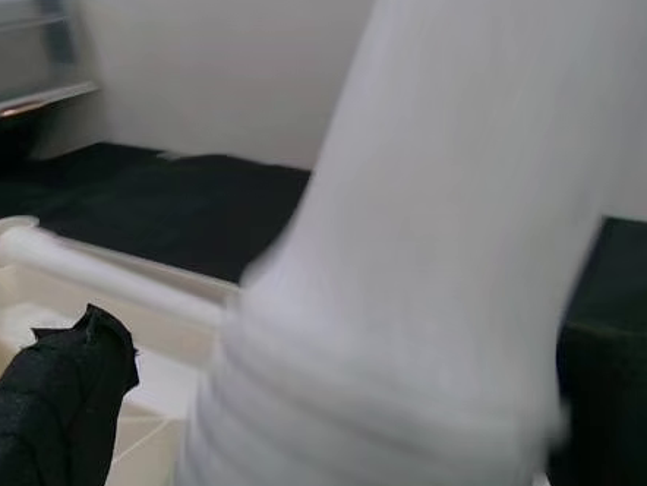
dist pixel <593, 145> to pixel <395, 390>? (Unit: inches) Tell me briefly. -> About 1.5 inches.
dist pixel <100, 371> to pixel <438, 353>? (Unit: inches) Tell me briefly. -> About 1.8 inches.
dist pixel <552, 406> to pixel <92, 65>? (Unit: inches) Tell me briefly. -> About 35.7 inches.
Could you figure out which of pixel <92, 65> and pixel <395, 390> is farther away? Answer in a sentence. -> Pixel <92, 65> is farther.
How far into the scene is pixel <438, 353>, counting from the camera? (Unit: inches) Answer in a sentence. -> That's 2.8 inches.
Tell me the distance between the camera and pixel <552, 406>. (Unit: inches) Tell me briefly. -> Roughly 3.0 inches from the viewpoint.
From this vantage point, how far off is pixel <517, 398>? (Unit: inches) Tell me briefly. -> Close to 2.9 inches.
I'd like the distance from the camera to pixel <100, 371>. (Unit: inches) Tell me briefly. -> Approximately 3.2 inches.
